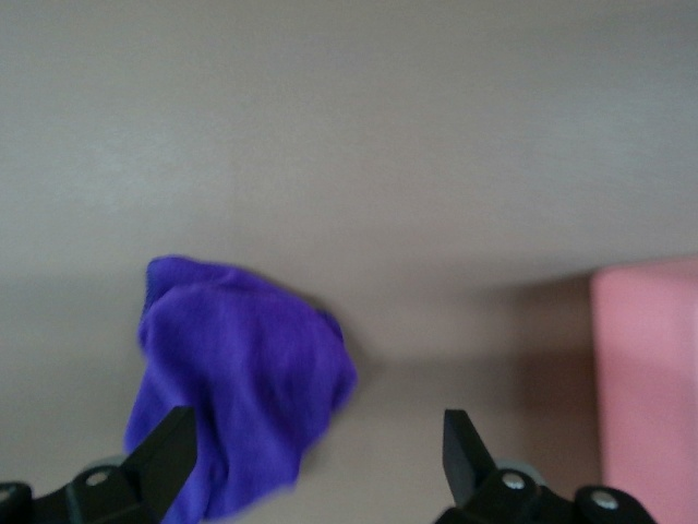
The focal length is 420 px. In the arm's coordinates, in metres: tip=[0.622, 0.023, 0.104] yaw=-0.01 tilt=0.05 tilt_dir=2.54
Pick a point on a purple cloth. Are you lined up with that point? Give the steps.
Purple cloth: pixel (236, 349)
Going straight down, the gripper lands at: (338, 349)
Offset right in the image ≈ -0.059 m
Offset up in the image ≈ 0.004 m
Image right, in the arm's axes = (cos(yaw), sin(yaw)) = (cos(-0.01), sin(-0.01)) = (1.000, -0.010)
Image up, in the arm's axes = (-sin(yaw), cos(yaw)) = (0.010, 1.000)
Move = offset right × image right + offset up × image up = -0.059 × (1.000, -0.010) + 0.004 × (0.010, 1.000) = (-0.059, 0.005) m
Goal = tip + move = (0.622, 0.023) + (-0.059, 0.005) = (0.563, 0.028) m
Distance to move = √((-0.059)² + 0.005²) = 0.059 m
Lined up (within 0.02 m)? 0.059 ≥ 0.02, so no
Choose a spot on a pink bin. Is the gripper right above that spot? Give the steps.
Pink bin: pixel (646, 302)
Going straight down, the gripper lands at: (338, 349)
Offset right in the image ≈ 0.158 m
Offset up in the image ≈ 0.033 m
Image right, in the arm's axes = (cos(yaw), sin(yaw)) = (cos(-0.01), sin(-0.01)) = (1.000, -0.010)
Image up, in the arm's axes = (-sin(yaw), cos(yaw)) = (0.010, 1.000)
Move = offset right × image right + offset up × image up = 0.158 × (1.000, -0.010) + 0.033 × (0.010, 1.000) = (0.158, 0.031) m
Goal = tip + move = (0.622, 0.023) + (0.158, 0.031) = (0.780, 0.054) m
Distance to move = √(0.158² + 0.031²) = 0.161 m
Lined up (within 0.02 m)? 0.161 ≥ 0.02, so no
